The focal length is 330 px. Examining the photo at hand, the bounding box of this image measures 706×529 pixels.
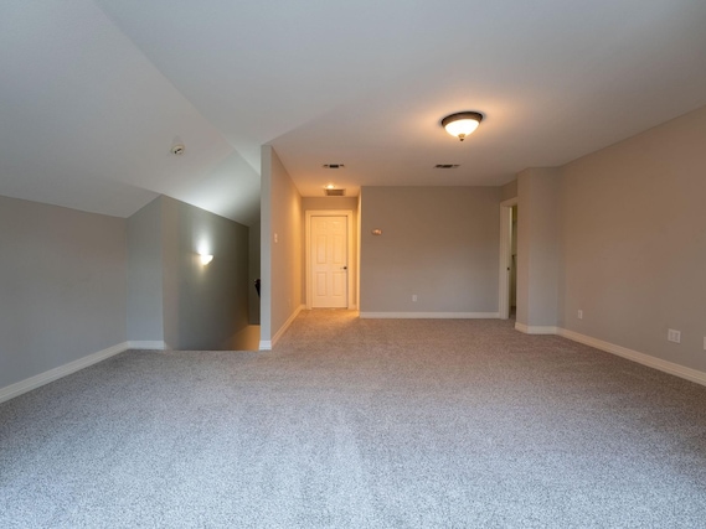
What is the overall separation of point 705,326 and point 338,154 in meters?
3.92

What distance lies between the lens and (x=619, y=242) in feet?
12.7

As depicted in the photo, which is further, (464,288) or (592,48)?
(464,288)

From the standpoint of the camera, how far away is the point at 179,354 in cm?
357

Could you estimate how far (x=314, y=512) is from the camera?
1.37 m

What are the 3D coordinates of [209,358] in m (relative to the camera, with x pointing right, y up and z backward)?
(-1.56, -1.02, -3.47)

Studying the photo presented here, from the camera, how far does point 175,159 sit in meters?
3.39

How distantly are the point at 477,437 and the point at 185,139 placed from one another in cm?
351

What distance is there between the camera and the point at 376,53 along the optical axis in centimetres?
219

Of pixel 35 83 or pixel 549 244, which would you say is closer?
pixel 35 83

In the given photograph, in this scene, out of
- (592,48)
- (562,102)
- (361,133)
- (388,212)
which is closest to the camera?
(592,48)

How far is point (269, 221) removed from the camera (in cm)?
381

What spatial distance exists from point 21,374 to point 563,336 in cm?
598

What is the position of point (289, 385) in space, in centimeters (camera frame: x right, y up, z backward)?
(-54, -102, -273)

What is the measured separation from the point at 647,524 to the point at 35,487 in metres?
2.63

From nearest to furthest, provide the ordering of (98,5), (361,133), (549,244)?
(98,5), (361,133), (549,244)

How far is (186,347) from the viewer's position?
14.9 ft

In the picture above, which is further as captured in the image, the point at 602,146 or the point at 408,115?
the point at 602,146

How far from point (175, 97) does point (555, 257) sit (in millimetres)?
5030

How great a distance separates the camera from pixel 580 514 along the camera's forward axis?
142 cm

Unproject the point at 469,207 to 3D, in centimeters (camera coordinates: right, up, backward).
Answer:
(210, 104, -614)

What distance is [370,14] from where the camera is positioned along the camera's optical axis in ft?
6.04

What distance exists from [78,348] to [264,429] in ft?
7.95
